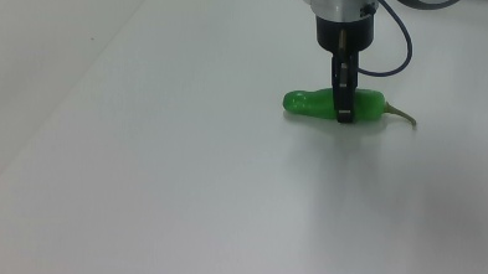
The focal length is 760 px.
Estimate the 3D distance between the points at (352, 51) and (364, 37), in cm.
2.4
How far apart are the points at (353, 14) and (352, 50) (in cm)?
5.9
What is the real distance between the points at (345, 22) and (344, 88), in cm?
8.5
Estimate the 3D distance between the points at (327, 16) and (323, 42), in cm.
5.1
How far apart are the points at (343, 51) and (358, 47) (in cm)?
2.0
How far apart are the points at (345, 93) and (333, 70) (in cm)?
4.6
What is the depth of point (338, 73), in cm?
99.2
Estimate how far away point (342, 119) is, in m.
1.05
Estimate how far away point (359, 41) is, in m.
0.97
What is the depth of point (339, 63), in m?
0.99
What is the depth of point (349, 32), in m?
0.96
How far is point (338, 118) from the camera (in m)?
1.06
